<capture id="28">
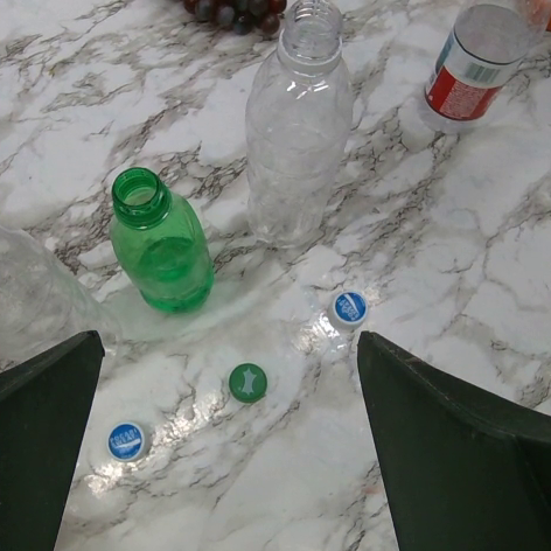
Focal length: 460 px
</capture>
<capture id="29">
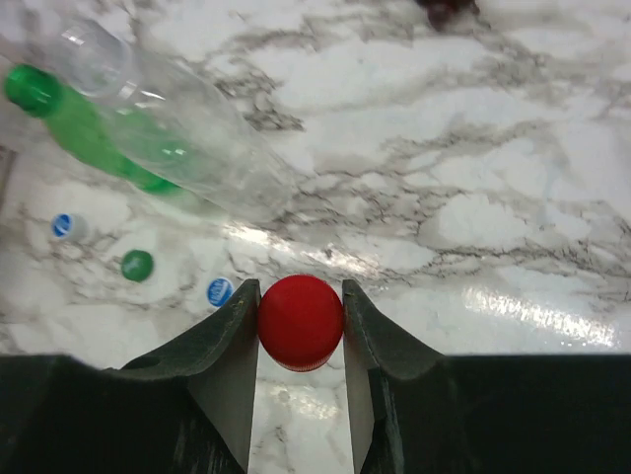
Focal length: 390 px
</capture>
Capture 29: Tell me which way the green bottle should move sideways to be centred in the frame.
right
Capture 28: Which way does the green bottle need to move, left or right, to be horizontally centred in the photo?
right
